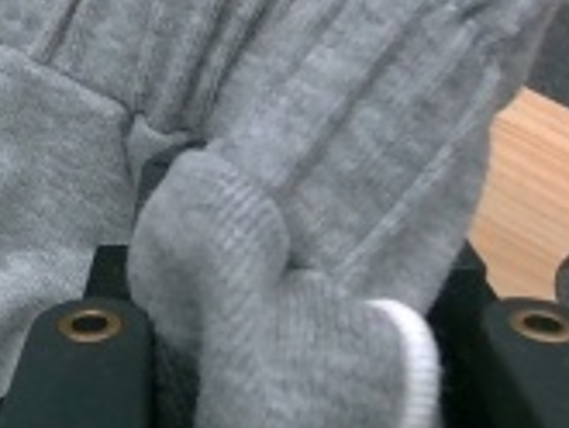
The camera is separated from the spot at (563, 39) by 131 cm.
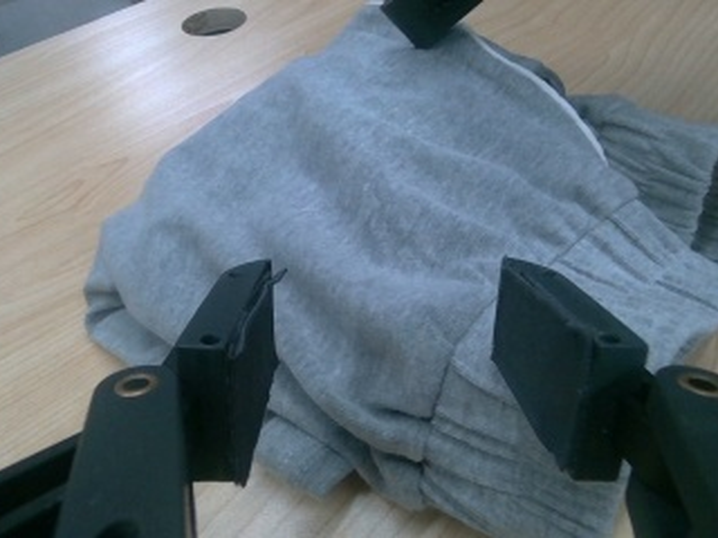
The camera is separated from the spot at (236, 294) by 9 cm.
